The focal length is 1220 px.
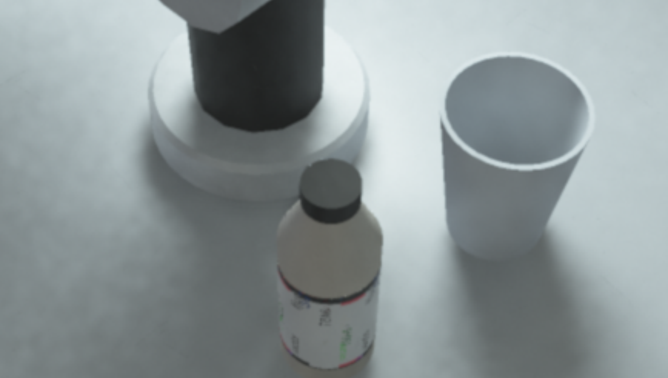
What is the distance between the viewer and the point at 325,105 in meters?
0.76

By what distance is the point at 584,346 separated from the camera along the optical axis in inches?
27.42

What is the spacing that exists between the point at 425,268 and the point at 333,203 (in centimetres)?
17.1

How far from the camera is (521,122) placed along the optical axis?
0.72 m

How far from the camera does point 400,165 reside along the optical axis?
0.78 meters

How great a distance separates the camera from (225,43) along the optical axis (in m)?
0.69

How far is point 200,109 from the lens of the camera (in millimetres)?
755

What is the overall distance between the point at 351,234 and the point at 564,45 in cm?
32.0

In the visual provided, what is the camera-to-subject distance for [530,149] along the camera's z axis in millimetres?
734

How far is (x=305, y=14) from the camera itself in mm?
682

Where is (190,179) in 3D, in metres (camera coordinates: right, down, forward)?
(-0.088, -0.006, 0.756)

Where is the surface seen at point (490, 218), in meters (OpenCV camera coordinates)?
(0.089, 0.017, 0.690)
